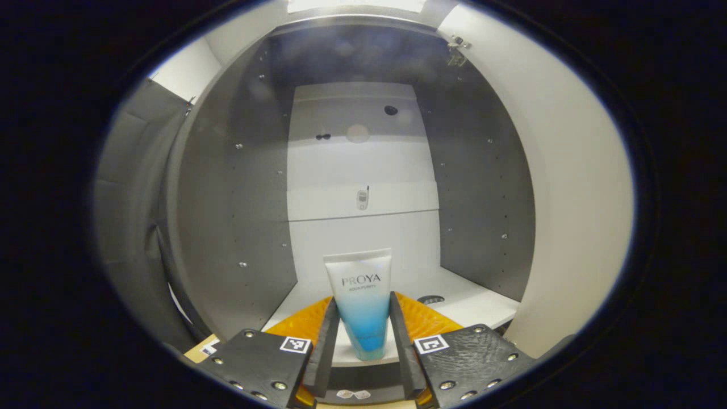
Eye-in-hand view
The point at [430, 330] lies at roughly 2.8 inches from the camera.
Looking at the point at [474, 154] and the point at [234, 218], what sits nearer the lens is the point at [234, 218].
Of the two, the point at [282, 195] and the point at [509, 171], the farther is the point at [282, 195].
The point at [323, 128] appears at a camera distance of 18.1 inches.
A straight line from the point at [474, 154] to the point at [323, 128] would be 15.4 inches long.
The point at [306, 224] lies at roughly 17.0 inches from the camera.
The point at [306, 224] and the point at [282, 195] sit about 4.0 inches from each other.
